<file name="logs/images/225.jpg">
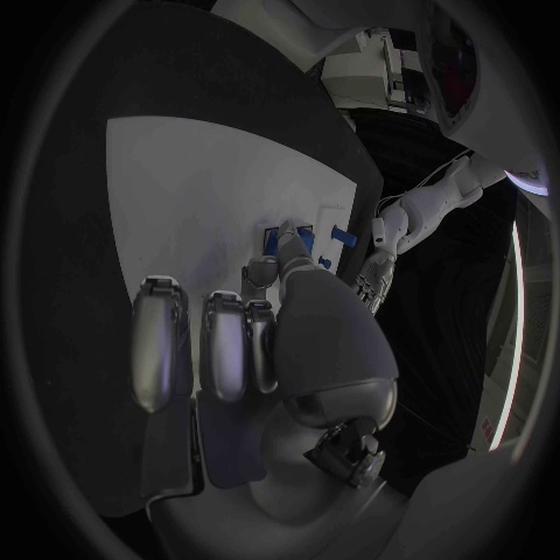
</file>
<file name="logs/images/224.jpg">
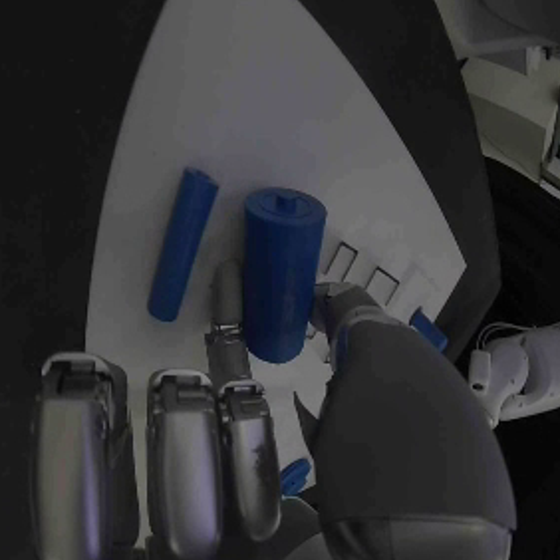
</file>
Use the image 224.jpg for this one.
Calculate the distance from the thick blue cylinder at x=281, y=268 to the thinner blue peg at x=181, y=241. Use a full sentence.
From the thick blue cylinder at x=281, y=268 to the thinner blue peg at x=181, y=241 it is 4.0cm.
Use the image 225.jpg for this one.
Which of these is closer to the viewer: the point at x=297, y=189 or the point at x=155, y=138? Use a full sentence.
Of the point at x=297, y=189 and the point at x=155, y=138, nearest the camera position is the point at x=155, y=138.
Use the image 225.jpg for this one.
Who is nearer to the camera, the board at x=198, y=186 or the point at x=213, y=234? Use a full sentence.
Looking at the board at x=198, y=186 and the point at x=213, y=234, the camera sits closer to the board at x=198, y=186.
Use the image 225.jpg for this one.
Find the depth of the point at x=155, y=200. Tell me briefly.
The camera is separated from the point at x=155, y=200 by 8.2cm.
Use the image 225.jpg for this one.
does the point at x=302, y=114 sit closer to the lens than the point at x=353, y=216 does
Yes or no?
yes
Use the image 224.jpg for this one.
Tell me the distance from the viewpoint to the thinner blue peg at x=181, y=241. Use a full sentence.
Looking through the camera, the thinner blue peg at x=181, y=241 is about 10.0cm away.
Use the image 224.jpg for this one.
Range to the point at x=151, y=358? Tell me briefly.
The point at x=151, y=358 appears at a camera distance of 12.9cm.
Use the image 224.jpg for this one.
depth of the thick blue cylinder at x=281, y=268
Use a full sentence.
The estimated depth of the thick blue cylinder at x=281, y=268 from the camera is 10.9cm.
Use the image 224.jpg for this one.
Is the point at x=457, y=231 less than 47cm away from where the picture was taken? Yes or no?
yes
